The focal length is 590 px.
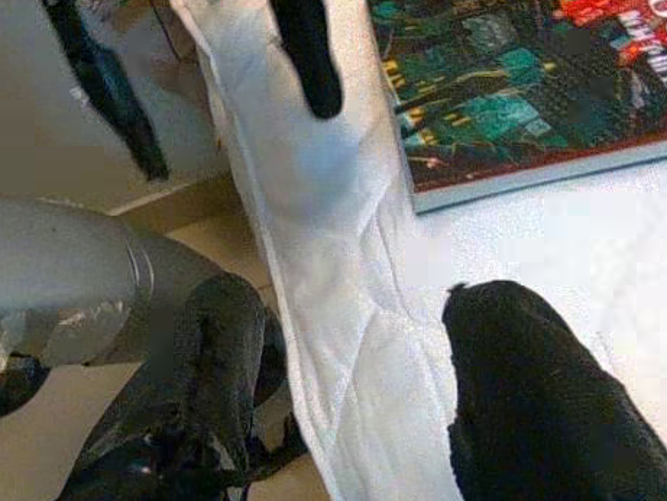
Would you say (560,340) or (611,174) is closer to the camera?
(560,340)

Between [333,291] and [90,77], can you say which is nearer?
[90,77]

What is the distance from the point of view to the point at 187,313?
8.8 cm

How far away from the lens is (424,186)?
0.250 meters

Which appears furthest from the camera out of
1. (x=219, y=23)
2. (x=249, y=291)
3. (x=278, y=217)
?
(x=219, y=23)

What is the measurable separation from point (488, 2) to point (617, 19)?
6.2 centimetres

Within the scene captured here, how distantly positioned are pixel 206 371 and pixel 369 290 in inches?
7.53

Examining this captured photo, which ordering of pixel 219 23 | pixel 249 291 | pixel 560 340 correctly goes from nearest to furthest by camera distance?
pixel 560 340
pixel 249 291
pixel 219 23

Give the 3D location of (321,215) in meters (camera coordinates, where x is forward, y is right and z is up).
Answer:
(0.296, -0.006, 0.018)

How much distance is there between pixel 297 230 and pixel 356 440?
112mm

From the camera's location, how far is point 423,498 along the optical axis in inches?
8.52

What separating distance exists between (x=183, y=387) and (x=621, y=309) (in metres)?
0.190

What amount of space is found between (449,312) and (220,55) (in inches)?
13.31

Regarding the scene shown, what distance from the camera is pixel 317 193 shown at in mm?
303

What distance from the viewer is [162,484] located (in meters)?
0.060

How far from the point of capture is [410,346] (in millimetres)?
239

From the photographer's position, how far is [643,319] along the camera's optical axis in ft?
0.695

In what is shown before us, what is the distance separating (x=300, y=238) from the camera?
303 mm

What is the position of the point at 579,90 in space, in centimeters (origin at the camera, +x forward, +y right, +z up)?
(25.8, 10.6, 6.9)

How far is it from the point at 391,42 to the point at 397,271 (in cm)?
12.4

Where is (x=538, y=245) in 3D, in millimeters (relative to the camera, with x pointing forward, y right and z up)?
(235, 81, 2)

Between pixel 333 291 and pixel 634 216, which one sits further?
pixel 333 291

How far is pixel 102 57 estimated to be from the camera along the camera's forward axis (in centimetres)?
19.8
